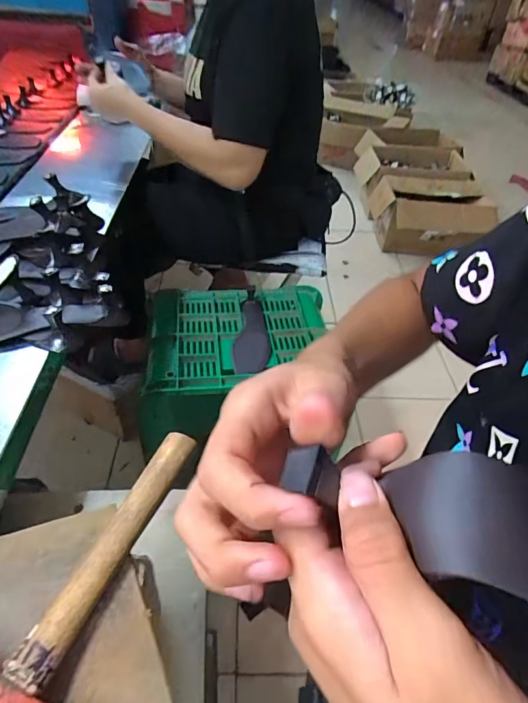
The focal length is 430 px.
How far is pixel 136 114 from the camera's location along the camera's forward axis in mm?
792

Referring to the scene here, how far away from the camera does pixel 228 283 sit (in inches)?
48.38

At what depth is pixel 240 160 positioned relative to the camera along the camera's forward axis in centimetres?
72.1

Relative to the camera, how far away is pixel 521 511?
142 mm

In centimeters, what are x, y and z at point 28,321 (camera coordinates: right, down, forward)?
(-28.3, -3.5, 51.2)

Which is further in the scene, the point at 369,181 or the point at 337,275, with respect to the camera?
the point at 369,181

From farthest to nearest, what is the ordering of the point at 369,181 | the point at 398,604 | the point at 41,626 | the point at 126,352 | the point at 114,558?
the point at 369,181 > the point at 126,352 > the point at 114,558 > the point at 41,626 > the point at 398,604

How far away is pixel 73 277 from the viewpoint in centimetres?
55.2

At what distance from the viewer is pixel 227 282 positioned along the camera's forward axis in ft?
4.027

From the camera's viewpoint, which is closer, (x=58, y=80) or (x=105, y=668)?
(x=105, y=668)

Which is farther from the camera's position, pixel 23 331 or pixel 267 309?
pixel 267 309

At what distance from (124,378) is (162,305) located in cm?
34.7

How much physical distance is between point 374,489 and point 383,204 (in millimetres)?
2426

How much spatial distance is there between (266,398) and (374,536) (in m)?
0.078

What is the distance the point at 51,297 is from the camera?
1.761ft

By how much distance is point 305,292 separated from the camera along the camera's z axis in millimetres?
987

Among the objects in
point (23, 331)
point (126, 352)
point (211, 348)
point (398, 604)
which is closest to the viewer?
point (398, 604)

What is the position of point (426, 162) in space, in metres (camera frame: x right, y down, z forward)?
(0.965, -1.119, 2.529)

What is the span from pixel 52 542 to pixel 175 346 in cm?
51.3

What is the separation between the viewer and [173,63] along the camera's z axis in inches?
54.77

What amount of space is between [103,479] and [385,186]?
2030mm

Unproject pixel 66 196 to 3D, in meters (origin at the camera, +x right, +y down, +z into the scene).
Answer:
(-0.292, -0.229, 0.629)

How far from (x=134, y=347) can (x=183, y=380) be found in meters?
0.407
